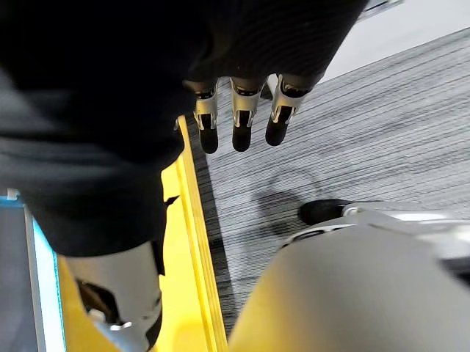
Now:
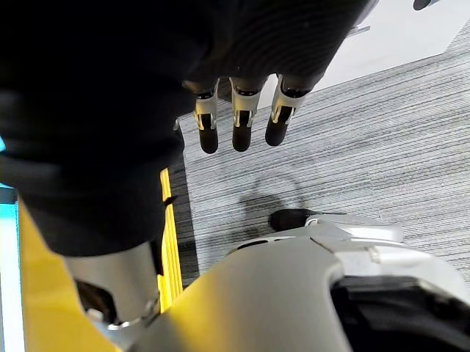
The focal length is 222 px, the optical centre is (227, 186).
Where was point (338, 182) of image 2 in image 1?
[372, 169]
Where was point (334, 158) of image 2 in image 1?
[366, 144]
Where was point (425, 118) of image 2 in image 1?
[465, 94]
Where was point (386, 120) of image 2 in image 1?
[422, 99]
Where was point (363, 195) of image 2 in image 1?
[400, 180]
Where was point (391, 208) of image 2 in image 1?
[433, 192]
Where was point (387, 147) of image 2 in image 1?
[425, 128]
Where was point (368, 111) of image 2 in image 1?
[401, 91]
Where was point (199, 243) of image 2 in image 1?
[227, 240]
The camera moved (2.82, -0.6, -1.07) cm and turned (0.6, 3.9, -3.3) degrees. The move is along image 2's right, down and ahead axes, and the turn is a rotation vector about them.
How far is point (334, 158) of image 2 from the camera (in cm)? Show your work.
In image 1: (366, 144)
Lens distortion: small
With the camera's turn undone = (366, 144) rotated by (-0.6, -3.9, 3.3) degrees = (348, 155)
Disparity in x = 348 - 334 = 14 px
Pixels from centre = 348 - 227 = 121 px
Depth = (focal length × move right - pixels from centre × move ahead) / disparity = (222 × 2.82 - 121 × (-1.07)) / 14 = (626.04 - (-129.47)) / 14 = 755.51 / 14 = 54.0 cm
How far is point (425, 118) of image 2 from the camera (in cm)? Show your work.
In image 1: (465, 94)
Lens distortion: too large to triangulate
Depth by eye ≈ 47.5 cm
